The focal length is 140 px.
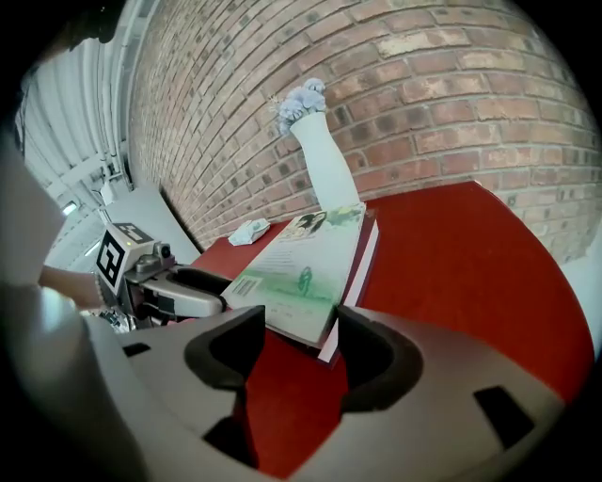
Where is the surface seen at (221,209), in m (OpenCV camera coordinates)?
(-0.433, -0.164, 0.717)

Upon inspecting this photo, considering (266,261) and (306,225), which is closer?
(266,261)

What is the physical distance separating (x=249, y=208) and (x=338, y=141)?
452mm

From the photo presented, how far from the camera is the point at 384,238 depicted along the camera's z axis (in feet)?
0.756

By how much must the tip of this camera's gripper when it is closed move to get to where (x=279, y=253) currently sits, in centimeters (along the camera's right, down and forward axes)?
(-2.1, -3.3, 8.7)

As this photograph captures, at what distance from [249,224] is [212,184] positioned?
0.361 meters

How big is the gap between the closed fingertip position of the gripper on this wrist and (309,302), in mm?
15

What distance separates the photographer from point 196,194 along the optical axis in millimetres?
758

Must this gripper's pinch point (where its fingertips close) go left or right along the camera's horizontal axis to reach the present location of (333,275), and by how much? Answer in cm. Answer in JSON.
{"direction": "right", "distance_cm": 3.6}

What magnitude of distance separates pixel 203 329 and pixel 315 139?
0.315 meters

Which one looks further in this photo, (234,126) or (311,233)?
(234,126)

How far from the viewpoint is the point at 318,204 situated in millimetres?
450

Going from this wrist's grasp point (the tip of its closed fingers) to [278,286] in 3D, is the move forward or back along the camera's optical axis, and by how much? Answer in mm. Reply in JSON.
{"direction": "forward", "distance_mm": 30}

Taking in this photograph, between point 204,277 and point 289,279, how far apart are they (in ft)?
0.465

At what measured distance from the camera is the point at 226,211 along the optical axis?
70.7cm

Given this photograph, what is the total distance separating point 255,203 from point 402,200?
522 millimetres

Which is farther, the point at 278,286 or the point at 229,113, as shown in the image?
the point at 229,113

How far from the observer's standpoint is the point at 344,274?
0.378 feet

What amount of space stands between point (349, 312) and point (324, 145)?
0.937 feet

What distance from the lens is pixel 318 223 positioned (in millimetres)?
221

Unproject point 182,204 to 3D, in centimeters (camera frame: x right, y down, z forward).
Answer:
(-95.1, -27.9, 94.6)

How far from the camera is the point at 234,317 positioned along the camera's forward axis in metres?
0.069

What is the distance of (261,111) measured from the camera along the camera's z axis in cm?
33.2

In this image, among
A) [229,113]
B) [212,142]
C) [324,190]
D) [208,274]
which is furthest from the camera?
[212,142]

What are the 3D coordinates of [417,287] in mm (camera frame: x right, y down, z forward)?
(141, 58, 137)

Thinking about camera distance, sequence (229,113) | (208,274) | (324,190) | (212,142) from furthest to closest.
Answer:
(212,142)
(229,113)
(324,190)
(208,274)

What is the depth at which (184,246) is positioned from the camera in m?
1.090
